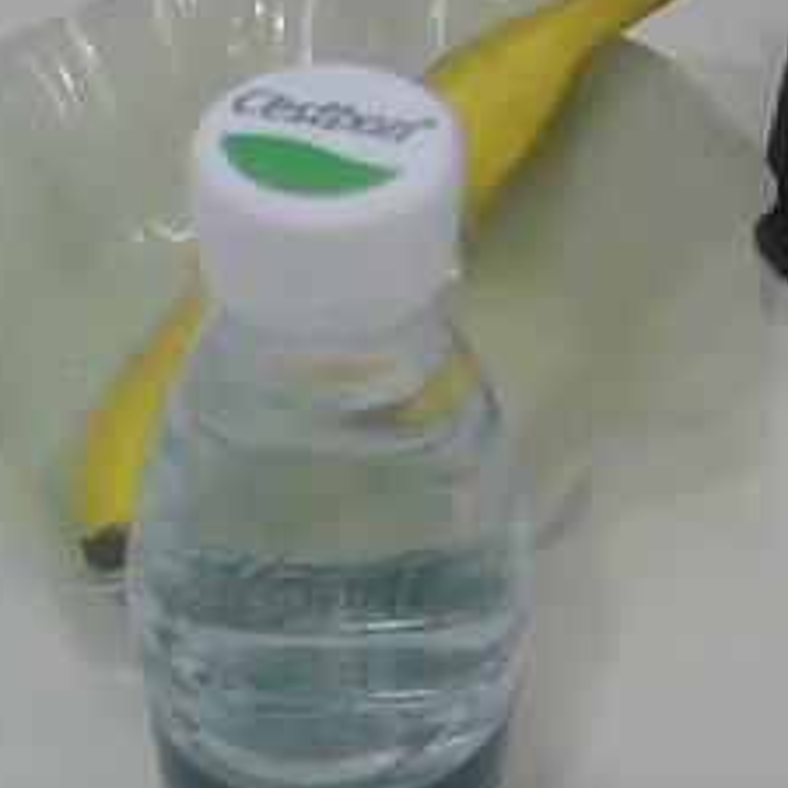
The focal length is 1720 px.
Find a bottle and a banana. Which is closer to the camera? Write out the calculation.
Bottle: pixel (327, 551), depth ≈ 22.7 cm
Banana: pixel (506, 85), depth ≈ 41.1 cm
Compare the depths: 22.7 < 41.1
Closer to the camera: bottle
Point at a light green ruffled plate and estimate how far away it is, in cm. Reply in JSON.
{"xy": [8, 218], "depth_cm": 43.5}
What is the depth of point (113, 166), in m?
0.451
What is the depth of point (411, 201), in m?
0.194
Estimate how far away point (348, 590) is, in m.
0.231
